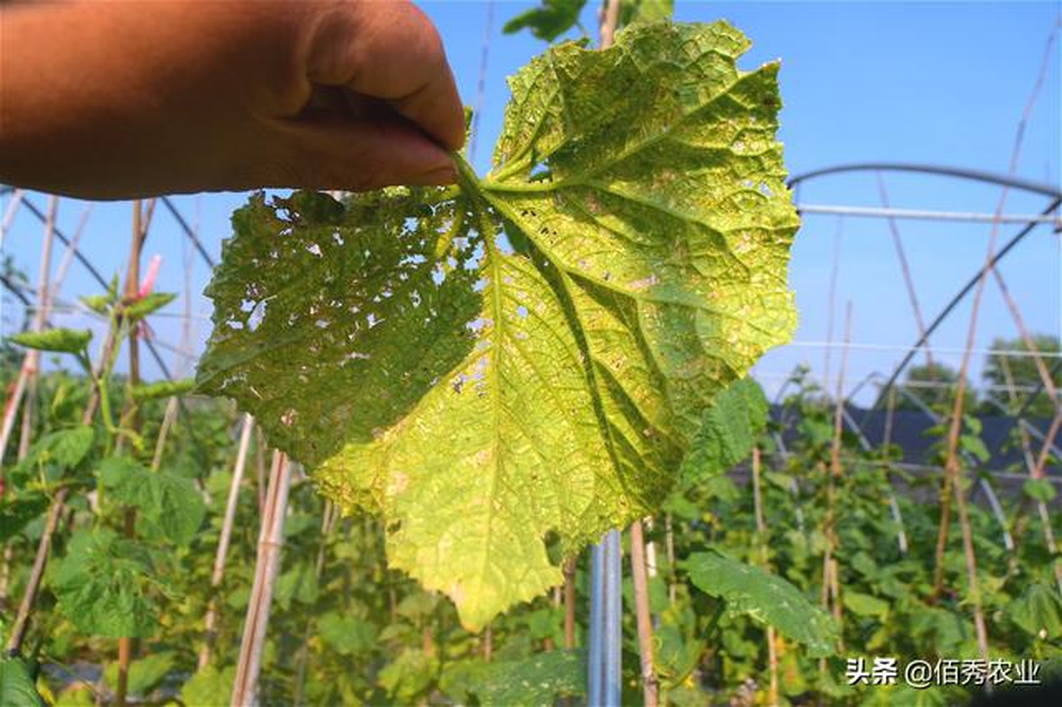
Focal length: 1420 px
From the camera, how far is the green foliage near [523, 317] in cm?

44.5

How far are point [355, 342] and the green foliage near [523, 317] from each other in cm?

5.3

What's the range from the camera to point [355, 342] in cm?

44.3

